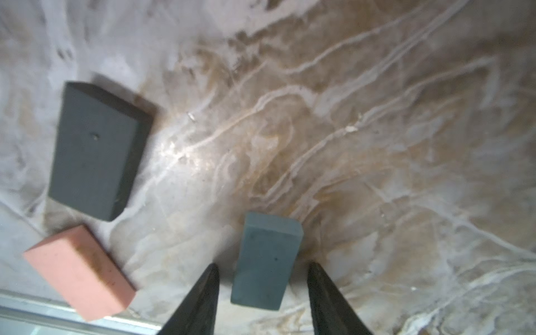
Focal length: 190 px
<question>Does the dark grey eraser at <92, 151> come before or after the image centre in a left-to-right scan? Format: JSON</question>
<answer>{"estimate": "before"}</answer>
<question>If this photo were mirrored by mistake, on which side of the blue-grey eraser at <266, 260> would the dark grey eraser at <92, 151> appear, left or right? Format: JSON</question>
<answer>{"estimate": "right"}</answer>
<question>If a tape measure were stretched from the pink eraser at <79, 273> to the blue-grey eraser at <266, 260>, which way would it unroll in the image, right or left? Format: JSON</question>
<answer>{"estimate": "right"}</answer>
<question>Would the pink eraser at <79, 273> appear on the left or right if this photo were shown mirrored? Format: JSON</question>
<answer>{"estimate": "right"}</answer>
